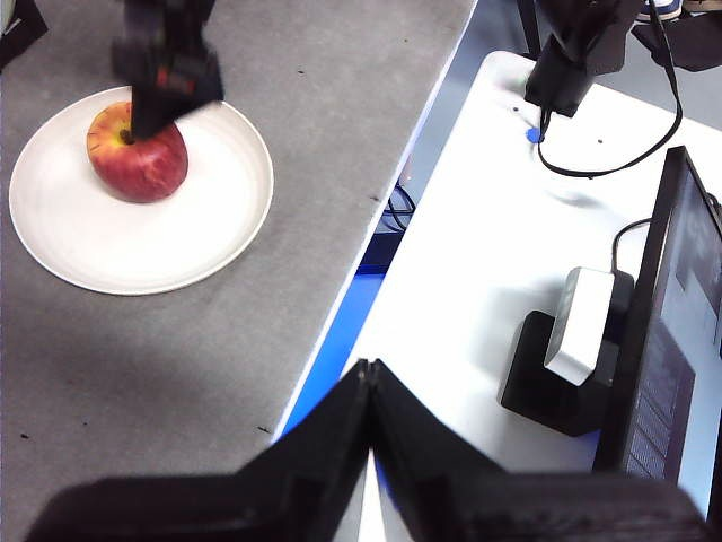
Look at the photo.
Operator: Depth of the plate at (213,225) from the viewer?
Robot: 437 millimeters, roughly.
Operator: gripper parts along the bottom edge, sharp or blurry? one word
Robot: Blurry
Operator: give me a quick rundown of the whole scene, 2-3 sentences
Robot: A grey tabletop on the left holds an off-white plate with a red and yellow apple on it, and a dark gripper-like part is right over the apple. On the right is a white table with a monitor or laptop-like screen, a white box on a black base and some black cabling. Blurry dark gripper parts show along the bottom edge.
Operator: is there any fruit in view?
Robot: Yes, an apple.
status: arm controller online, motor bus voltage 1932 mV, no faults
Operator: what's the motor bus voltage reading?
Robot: The motor bus voltage is 1932 mV.
